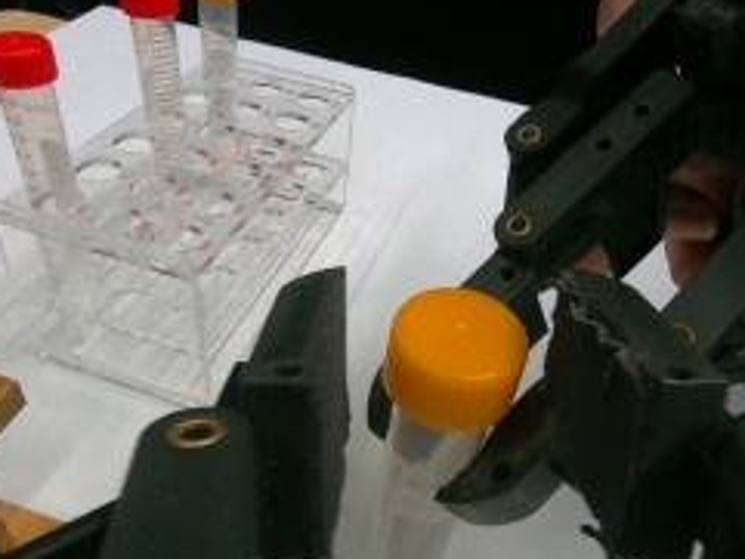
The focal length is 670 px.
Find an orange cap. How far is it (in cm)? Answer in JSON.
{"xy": [455, 356], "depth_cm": 9.7}
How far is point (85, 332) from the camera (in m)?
0.283
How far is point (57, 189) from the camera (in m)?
0.229
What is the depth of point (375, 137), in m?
0.437
